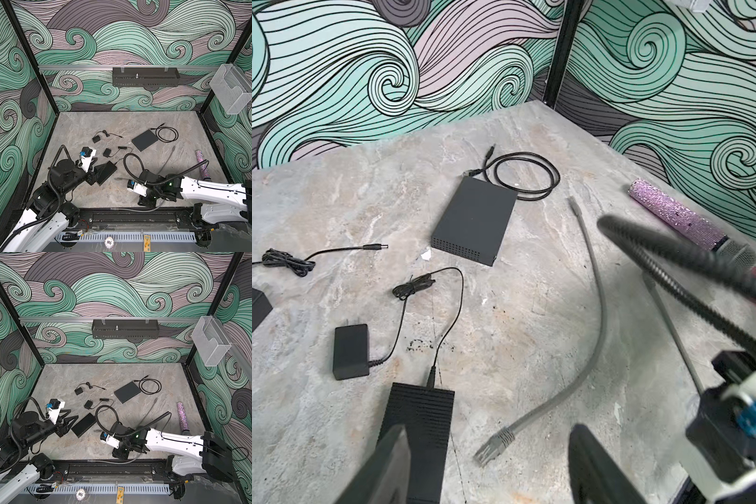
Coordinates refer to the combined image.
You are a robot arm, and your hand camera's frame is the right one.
pointing at the narrow black ribbed box at <419, 447>: required horizontal and vertical move
=> 6.1 cm left; 19.4 cm down
What's the depth of the narrow black ribbed box at <419, 447> in this frame?
=> 29.6 cm
